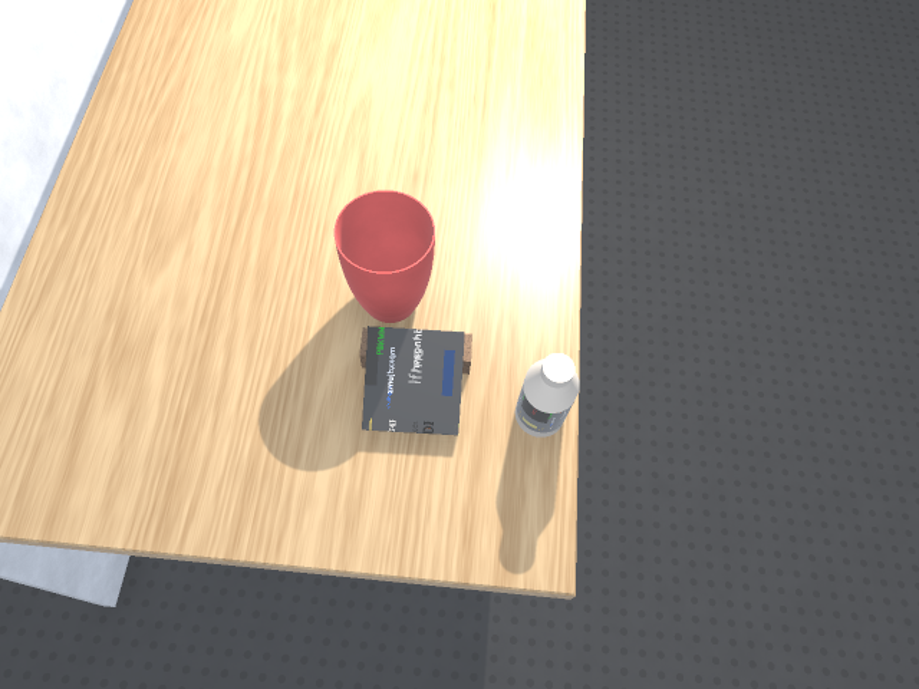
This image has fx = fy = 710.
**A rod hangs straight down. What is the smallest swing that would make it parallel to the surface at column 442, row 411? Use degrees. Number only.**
64

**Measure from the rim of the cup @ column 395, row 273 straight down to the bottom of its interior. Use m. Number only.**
0.133

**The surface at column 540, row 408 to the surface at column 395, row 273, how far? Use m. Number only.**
0.188

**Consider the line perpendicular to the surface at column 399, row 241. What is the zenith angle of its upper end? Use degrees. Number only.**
81

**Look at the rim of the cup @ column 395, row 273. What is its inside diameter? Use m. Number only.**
0.095

